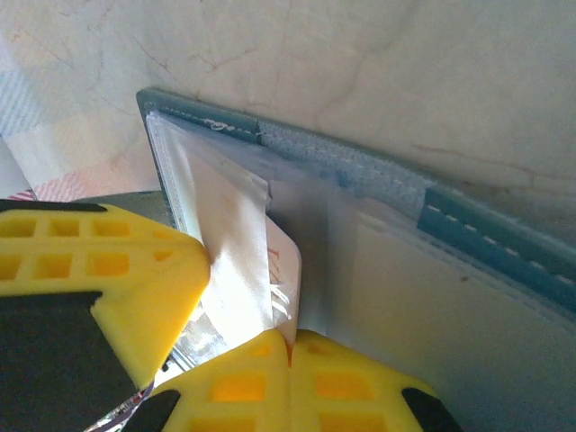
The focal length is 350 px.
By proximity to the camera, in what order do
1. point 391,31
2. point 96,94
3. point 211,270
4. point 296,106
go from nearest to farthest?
point 391,31
point 296,106
point 211,270
point 96,94

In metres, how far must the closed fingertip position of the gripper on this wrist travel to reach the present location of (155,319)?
0.037

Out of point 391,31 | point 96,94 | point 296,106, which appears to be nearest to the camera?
point 391,31

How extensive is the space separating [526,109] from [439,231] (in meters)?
0.023

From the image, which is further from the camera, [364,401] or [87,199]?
[87,199]

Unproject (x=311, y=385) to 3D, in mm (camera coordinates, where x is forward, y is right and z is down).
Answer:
(65, 5, 31)

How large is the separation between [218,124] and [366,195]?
0.151ft

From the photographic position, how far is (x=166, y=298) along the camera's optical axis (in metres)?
0.098

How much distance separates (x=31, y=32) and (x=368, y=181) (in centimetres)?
19.8

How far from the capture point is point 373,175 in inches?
2.57

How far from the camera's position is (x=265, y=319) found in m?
0.102

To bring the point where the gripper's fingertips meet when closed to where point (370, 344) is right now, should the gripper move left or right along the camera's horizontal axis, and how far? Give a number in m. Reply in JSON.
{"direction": "right", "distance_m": 0.020}

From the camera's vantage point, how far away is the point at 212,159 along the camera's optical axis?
3.69 inches

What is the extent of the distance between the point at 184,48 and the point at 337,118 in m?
0.050

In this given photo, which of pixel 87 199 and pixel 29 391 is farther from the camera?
pixel 87 199

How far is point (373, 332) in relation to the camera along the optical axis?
0.271ft

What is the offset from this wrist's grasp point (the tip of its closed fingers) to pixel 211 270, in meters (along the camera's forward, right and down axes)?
(0.032, -0.027, -0.016)

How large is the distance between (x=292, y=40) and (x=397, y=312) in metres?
0.058

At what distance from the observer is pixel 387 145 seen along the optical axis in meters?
0.062

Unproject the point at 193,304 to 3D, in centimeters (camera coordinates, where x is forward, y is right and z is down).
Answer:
(11.0, -2.8, 2.7)

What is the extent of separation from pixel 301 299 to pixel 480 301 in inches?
1.80

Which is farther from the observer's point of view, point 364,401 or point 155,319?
point 155,319

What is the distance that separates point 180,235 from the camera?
114 millimetres

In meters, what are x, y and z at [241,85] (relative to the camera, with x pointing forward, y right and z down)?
(0.082, -0.010, -0.030)

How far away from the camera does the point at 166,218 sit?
14.6 centimetres

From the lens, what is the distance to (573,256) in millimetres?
48

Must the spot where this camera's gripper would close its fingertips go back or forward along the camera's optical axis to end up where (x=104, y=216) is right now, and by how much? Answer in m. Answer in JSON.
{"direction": "forward", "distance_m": 0.020}
